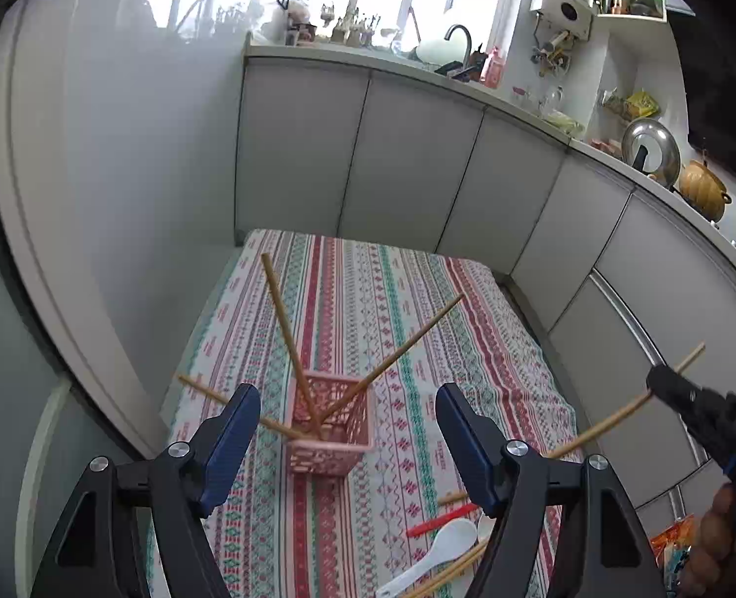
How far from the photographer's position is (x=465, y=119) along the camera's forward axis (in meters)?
0.874

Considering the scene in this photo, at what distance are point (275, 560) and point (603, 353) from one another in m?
1.004

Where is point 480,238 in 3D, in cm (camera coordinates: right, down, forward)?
(47.5, -25.5, 119.3)

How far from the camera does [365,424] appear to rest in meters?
0.261

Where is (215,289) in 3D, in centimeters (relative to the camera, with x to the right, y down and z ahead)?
(-52.1, -3.7, 94.8)

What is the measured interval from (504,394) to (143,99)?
2.542ft

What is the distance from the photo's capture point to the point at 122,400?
0.812 ft

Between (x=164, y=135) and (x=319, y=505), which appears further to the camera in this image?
(x=164, y=135)

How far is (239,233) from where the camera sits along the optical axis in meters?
1.101

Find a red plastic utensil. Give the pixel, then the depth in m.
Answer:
(440, 519), 0.274 m

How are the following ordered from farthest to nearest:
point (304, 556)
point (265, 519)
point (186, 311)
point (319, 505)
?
point (186, 311) → point (319, 505) → point (265, 519) → point (304, 556)

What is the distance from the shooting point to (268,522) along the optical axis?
23.5 cm

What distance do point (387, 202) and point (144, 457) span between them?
104.0 centimetres

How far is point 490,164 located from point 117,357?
1.183 metres

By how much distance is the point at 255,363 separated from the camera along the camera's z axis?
0.387 m

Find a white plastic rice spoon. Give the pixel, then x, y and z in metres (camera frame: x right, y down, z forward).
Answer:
(431,556), at (0.074, 0.277, 0.235)

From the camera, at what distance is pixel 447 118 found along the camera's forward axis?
872 mm

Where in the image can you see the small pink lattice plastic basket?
[332,438]

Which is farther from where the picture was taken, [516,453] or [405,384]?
[405,384]

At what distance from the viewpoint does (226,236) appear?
99.7cm
